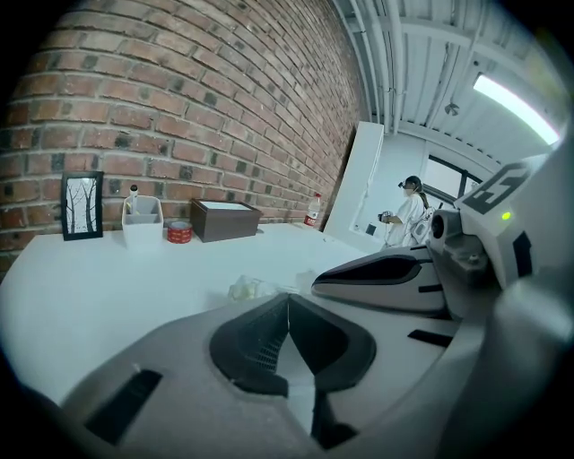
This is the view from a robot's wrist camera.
depth at pixel <187, 243> (cm) ... 30.0
further back: pixel <277, 220> or the pack at <251, 289> ... pixel <277, 220>
camera-to-pixel <232, 176> distance (cm) ... 45.1
viewer distance to pixel <375, 222> (cm) ... 197.7
deeper of pixel <213, 290> and pixel <234, 137> ... pixel <234, 137>
distance pixel <187, 243> to the pack at <251, 289> (cm) ... 25.6
pixel <234, 137>–pixel <213, 277> distance (cm) ... 43.1
pixel <213, 277> camera depth (cm) ... 23.6
